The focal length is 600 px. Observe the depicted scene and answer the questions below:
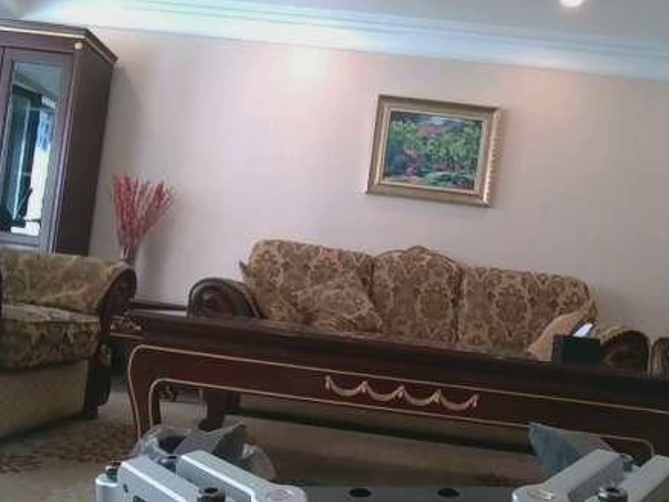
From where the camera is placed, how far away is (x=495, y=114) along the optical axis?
153.23 inches

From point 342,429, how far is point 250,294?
825mm

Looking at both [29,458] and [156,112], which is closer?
[29,458]

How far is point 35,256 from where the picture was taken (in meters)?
2.558

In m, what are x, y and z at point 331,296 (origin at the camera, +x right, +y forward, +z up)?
(-0.016, 3.377, -0.257)

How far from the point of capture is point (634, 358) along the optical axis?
273.4 centimetres

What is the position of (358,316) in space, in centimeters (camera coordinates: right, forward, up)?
(13.6, 331.0, -36.3)

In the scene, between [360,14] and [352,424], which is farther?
[360,14]

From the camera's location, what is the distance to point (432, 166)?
3.908 m

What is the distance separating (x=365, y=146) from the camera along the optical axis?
397.1 centimetres

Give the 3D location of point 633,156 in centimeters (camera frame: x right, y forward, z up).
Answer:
(190.8, 379.8, 60.1)

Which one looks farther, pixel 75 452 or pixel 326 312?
pixel 326 312

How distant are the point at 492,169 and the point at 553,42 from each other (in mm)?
927

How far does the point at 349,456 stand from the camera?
238.5 centimetres

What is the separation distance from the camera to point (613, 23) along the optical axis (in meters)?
3.709

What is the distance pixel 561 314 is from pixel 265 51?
8.319 feet

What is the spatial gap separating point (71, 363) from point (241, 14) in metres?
2.739

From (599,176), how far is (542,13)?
1.066m

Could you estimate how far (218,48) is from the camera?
4.134 m

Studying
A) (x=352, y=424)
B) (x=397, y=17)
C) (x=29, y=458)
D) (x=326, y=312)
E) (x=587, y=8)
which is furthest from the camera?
(x=397, y=17)

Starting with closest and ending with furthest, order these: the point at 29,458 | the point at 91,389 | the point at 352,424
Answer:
the point at 29,458
the point at 91,389
the point at 352,424

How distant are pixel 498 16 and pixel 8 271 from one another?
312.2 centimetres

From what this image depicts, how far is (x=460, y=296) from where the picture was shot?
352.7 centimetres
